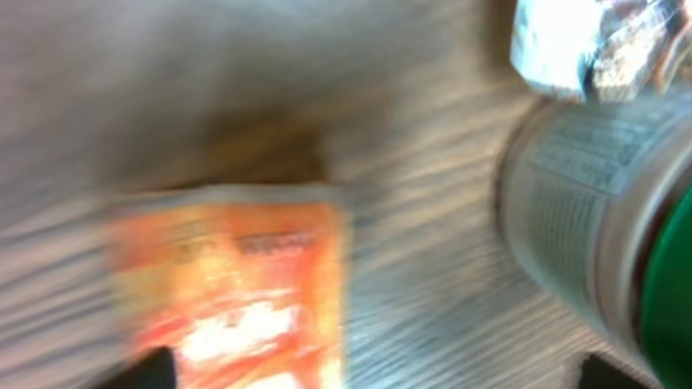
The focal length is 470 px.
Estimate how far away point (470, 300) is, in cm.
15.4
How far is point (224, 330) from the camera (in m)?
0.113
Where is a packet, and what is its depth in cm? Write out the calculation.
Location: (228, 249)
Edge pixels: (130, 328), (339, 323)
Apparent size = √((339 − 130)² + (328 − 323)²) = 209 px
True size ≈ 4.9 cm
Distance = focal length × true size ÷ apparent size = 470 × 4.9 ÷ 209 = 11.0 cm
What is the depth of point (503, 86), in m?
0.136
